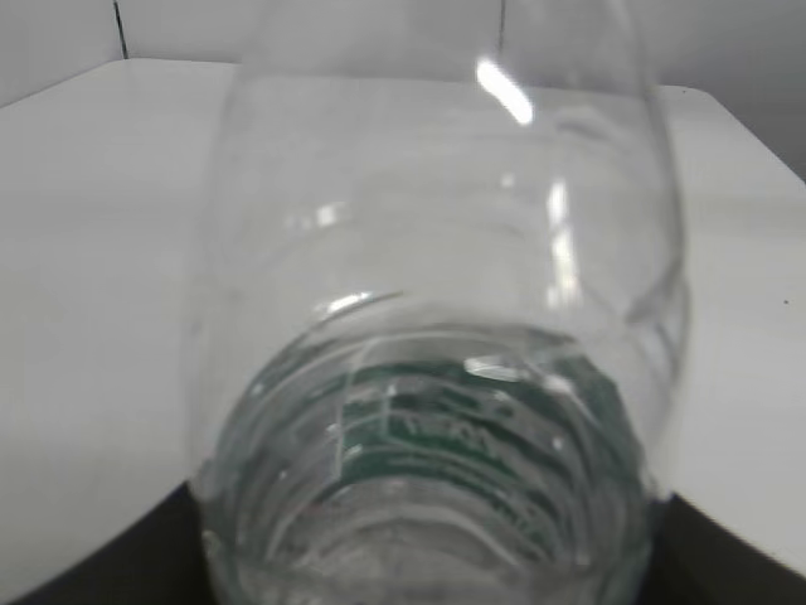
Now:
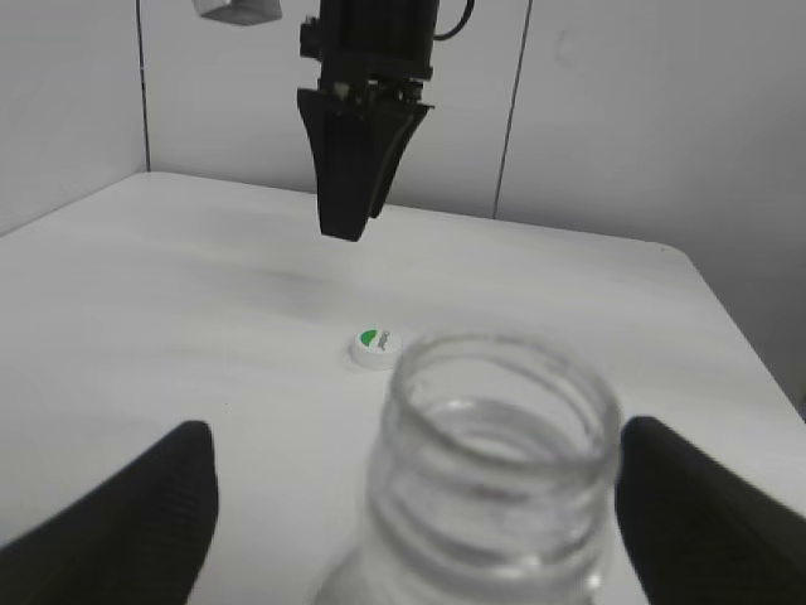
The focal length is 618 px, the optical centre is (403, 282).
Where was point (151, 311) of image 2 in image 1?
[133, 183]
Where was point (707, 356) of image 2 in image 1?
[738, 186]
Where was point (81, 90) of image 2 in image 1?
out of view
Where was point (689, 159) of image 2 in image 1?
out of view
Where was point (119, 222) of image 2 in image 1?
[94, 108]
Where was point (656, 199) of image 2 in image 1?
[674, 45]
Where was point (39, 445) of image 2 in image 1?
[18, 303]
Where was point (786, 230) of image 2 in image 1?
out of view
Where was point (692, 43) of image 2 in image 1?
out of view
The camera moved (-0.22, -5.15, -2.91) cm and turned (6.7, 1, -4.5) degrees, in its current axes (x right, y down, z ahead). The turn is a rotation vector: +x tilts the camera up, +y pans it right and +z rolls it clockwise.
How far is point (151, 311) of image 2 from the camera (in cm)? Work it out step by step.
Match in image 1: (133, 183)
Lens distortion: small
With the camera's turn undone = (133, 183) rotated by (-6.7, -1, 4.5) degrees = (130, 234)
Shift in y = 234 − 311 = -77 px
Pixels from centre = 234 − 282 = -48 px
Depth = (focal length × move down − pixels from centre × move ahead) ÷ shift = (618 × (-5.15) − (-48) × (-2.91)) ÷ (-77) = (-3182.7 − 139.68) ÷ (-77) = -3322.38 ÷ (-77) = 43.1 cm
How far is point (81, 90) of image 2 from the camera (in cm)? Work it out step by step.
Match in image 1: out of view, so can't triangulate
Depth ≈ 61.4 cm
